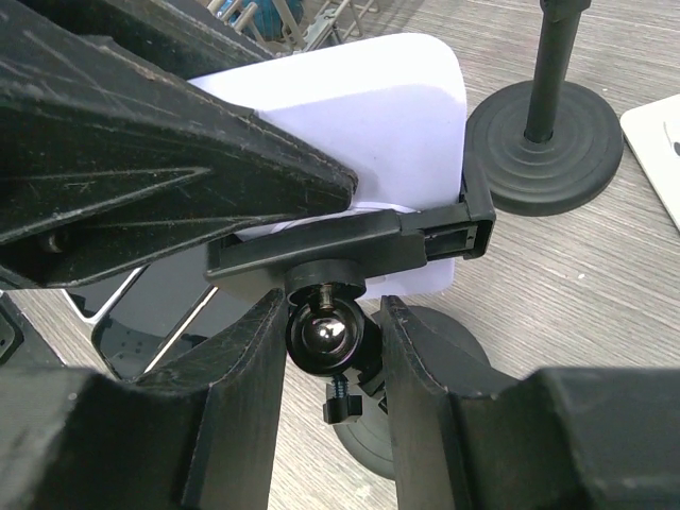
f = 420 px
distance camera the phone stand @ x=351, y=239
Answer in inches. Leave out the unit.
5

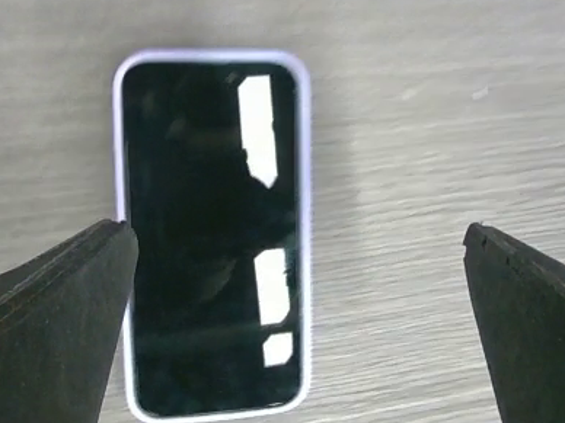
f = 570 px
distance camera point x=45, y=307
Answer in inches. Leave out the unit.
4

